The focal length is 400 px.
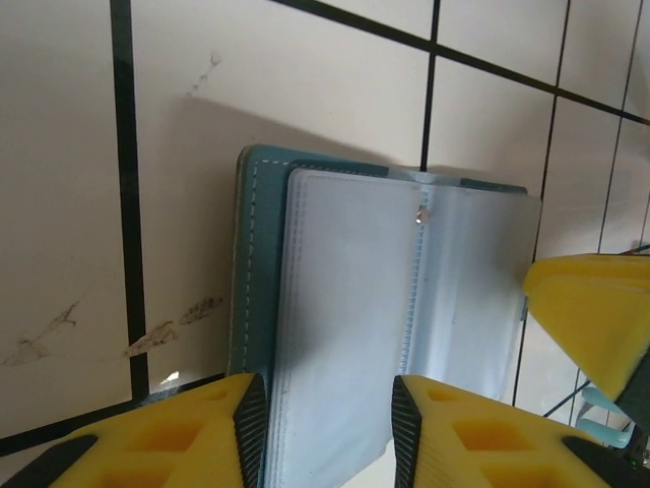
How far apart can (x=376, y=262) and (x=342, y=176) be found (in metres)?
0.03

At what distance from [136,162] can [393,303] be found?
8.3cm

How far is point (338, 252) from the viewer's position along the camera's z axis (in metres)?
0.10

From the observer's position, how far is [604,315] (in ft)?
0.41

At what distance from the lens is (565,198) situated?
0.23 metres

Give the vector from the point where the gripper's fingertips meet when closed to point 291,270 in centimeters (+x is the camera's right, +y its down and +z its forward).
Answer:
(-0.9, -2.8, 0.2)

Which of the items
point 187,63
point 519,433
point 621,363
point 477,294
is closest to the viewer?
point 519,433

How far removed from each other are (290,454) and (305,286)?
0.05 metres

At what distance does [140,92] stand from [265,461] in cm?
9.3

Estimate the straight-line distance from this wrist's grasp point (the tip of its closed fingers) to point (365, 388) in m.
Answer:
0.03

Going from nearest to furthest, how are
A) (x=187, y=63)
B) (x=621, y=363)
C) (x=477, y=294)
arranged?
1. (x=187, y=63)
2. (x=621, y=363)
3. (x=477, y=294)

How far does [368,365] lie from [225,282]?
51mm

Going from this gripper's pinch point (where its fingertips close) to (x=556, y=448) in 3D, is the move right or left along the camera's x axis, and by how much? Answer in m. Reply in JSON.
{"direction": "right", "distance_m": 0.034}

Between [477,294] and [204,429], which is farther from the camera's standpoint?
[477,294]

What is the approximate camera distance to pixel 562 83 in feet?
0.66

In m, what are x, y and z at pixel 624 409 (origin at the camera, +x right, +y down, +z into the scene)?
(0.090, 0.049, 0.119)

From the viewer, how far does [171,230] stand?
94mm

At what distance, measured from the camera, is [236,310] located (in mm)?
93

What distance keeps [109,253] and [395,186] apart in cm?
7.6

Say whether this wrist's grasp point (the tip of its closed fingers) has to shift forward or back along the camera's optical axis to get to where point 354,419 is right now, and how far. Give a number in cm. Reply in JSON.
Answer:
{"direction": "forward", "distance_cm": 3.0}

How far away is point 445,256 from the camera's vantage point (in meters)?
0.14

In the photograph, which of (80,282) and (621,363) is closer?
(80,282)

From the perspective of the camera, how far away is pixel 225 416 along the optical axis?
7.1cm

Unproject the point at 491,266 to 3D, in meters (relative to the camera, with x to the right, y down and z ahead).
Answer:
(0.068, 0.008, 0.163)

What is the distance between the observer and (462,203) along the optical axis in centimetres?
14.4

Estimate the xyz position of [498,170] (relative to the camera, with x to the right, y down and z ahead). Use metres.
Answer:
(0.078, -0.034, 0.178)
